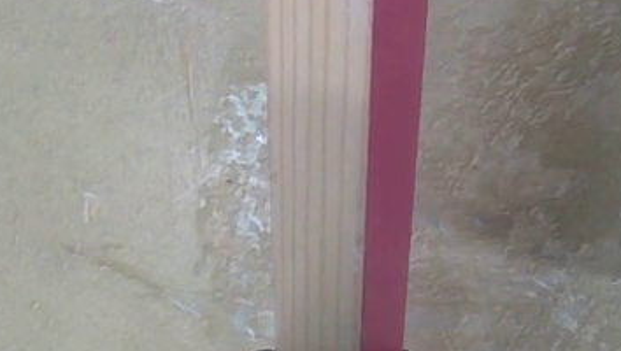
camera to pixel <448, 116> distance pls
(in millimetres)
I'd say 165 mm.
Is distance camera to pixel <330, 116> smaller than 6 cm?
No
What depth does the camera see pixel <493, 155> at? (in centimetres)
Pixel <493, 155> sits about 16.4 cm away.
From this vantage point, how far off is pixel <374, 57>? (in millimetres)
The camera is 99 mm from pixel <374, 57>.
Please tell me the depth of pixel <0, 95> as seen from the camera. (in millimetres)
I'd say 211 mm.
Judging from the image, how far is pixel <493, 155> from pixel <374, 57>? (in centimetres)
7.3 cm or so.
